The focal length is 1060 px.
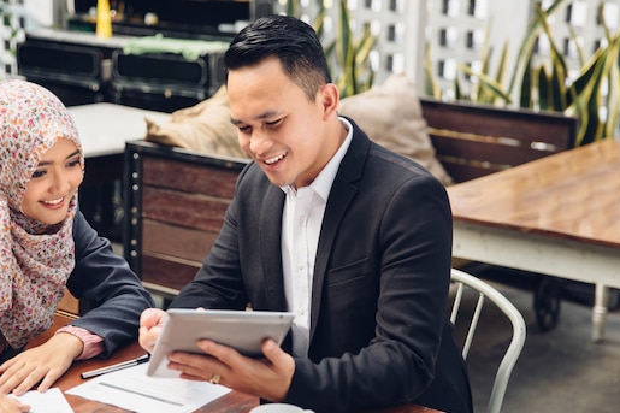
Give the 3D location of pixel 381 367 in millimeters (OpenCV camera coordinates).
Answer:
(123, 281, 1853)

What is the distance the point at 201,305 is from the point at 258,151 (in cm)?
45

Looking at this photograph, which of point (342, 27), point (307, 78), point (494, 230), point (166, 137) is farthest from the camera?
point (342, 27)

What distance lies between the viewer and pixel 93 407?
6.04 feet

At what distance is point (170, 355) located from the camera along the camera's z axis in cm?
171

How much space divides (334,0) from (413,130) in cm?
190

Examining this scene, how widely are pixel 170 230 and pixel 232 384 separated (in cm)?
270

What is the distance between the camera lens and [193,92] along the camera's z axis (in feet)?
19.7

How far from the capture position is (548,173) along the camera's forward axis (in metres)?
4.14

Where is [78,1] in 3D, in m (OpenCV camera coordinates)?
(-1.55, -1.38, 7.11)

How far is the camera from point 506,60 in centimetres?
560

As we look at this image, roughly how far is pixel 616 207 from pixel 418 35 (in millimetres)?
2719

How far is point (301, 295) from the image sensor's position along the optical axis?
2.13m

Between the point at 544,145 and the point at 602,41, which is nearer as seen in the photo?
the point at 544,145

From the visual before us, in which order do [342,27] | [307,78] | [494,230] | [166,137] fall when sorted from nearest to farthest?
[307,78] < [494,230] < [166,137] < [342,27]

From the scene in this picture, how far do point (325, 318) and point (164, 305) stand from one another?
9.34 ft

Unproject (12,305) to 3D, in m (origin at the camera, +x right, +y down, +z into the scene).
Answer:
(-0.62, 0.21, 2.21)

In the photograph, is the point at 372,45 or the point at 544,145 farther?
the point at 372,45

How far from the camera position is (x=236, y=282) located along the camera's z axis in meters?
2.28

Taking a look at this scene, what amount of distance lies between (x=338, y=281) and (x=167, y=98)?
4.25 meters

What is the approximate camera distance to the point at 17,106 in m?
2.18

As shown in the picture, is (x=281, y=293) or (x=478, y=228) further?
(x=478, y=228)

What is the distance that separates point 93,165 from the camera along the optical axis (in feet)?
15.3
